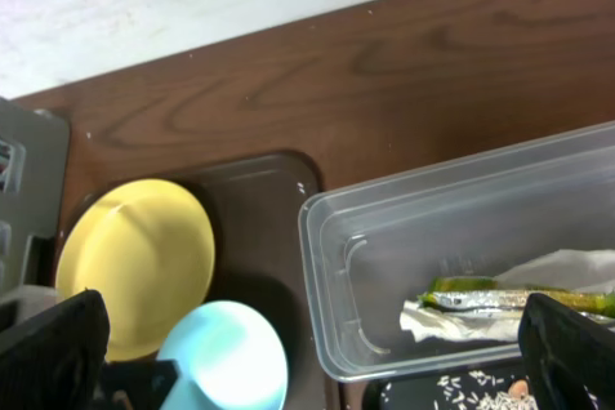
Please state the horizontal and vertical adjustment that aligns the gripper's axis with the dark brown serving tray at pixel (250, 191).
6.4 cm left, then 13.1 cm down.
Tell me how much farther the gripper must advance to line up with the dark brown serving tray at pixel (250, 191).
About 33.1 cm.
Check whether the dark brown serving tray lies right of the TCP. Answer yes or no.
No.
